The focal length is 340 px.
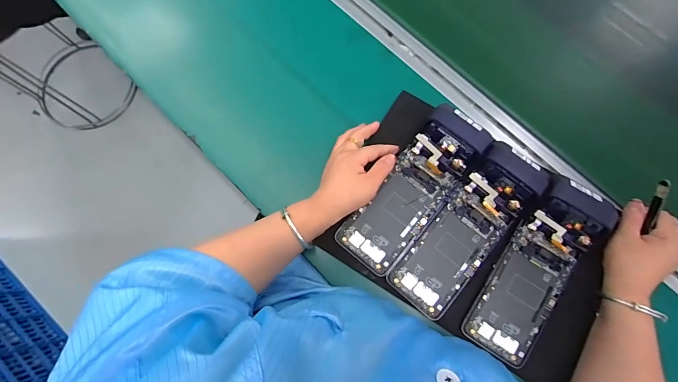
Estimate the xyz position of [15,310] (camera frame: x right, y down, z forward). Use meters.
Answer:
(-0.958, 0.352, 1.018)

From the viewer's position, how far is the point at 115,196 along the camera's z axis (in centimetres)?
112.7

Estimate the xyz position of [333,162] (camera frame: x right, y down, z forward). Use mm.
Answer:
(-7, -35, 419)

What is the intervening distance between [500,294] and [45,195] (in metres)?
1.856

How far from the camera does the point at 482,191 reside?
0.426 meters

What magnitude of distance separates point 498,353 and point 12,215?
1898 mm

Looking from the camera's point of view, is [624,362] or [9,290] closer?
[624,362]

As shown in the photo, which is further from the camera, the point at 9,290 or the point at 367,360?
the point at 9,290

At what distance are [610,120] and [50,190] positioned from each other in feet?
6.644

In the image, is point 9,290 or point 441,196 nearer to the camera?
point 441,196

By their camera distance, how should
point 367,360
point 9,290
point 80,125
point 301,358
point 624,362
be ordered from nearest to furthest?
1. point 301,358
2. point 367,360
3. point 624,362
4. point 9,290
5. point 80,125

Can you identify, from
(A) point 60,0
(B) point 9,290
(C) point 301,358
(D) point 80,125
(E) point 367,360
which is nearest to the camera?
(C) point 301,358

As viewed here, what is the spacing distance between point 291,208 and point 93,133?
3.356 ft

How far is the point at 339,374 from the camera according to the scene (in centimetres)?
23.8

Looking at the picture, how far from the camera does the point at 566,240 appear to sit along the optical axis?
41.4cm

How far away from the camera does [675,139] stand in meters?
0.558

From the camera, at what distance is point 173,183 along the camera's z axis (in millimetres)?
1167

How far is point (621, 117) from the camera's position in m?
0.646

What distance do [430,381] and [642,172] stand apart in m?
0.698

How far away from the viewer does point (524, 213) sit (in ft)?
1.378

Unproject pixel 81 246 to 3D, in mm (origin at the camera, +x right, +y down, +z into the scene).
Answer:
(-846, 181, 1131)

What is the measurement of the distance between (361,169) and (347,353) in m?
0.213

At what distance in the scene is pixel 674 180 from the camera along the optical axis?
24.60 inches
